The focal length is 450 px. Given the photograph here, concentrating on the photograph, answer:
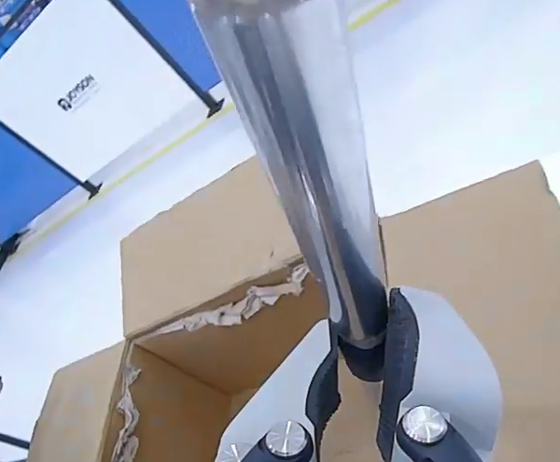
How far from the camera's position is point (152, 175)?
3491mm

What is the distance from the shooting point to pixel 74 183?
164.71 inches

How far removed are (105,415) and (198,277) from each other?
156 mm

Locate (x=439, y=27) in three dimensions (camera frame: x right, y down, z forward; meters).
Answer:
(0.733, -0.971, 2.187)

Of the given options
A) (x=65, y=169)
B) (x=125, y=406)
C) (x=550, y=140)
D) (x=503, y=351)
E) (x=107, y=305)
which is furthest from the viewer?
(x=65, y=169)

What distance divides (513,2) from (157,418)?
217.6 centimetres

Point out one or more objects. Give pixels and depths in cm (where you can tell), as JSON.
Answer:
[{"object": "box", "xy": [497, 284], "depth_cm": 25.7}, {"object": "rod", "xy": [299, 117]}]

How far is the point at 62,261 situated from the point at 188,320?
11.491 ft

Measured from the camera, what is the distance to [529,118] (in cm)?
144.8

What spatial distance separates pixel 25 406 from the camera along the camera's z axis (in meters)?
2.56

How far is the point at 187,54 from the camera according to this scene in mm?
3222

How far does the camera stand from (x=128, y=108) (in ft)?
11.85

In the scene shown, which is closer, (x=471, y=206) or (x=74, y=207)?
(x=471, y=206)

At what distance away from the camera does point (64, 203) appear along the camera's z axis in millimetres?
4459

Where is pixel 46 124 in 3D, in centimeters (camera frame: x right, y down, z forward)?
(-170.8, -75.2, 379.5)

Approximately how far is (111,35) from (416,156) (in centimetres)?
235.1

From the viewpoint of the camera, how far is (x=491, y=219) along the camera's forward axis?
0.962 feet

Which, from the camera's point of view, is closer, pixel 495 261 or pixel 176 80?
pixel 495 261
